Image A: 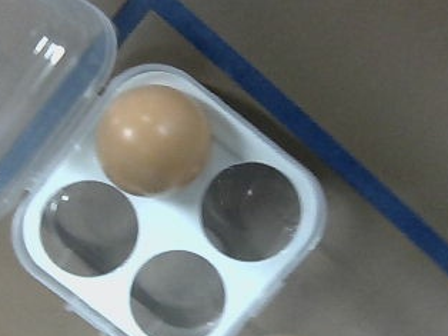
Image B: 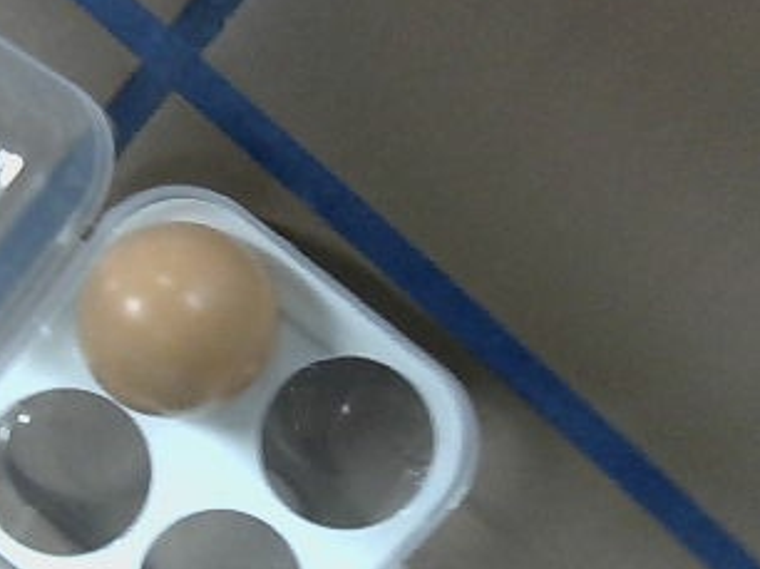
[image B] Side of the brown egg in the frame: left.
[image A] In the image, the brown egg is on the left.
